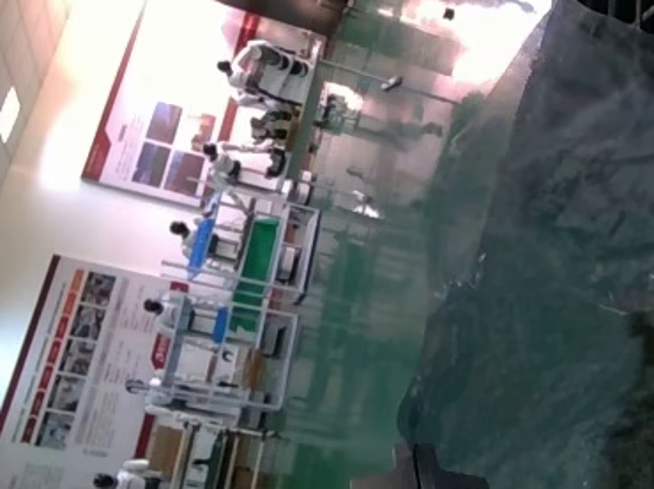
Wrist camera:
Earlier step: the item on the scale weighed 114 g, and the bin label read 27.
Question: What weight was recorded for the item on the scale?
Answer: The recorded weight was 114 g.

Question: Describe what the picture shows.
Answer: A tilted view of a large room with a shiny green floor, a row of workstations with what look like white and black robots, posters on the wall, and a dark, crinkled sheet-like material close to the camera.

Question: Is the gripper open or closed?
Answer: It looks closed, as the dark fingers at the bottom edge appear to be together.

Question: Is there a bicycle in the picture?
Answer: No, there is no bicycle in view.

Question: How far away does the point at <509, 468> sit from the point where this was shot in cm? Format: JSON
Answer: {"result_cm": 17}

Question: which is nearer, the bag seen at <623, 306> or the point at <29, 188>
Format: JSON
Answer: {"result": "bag seen at <623, 306>"}

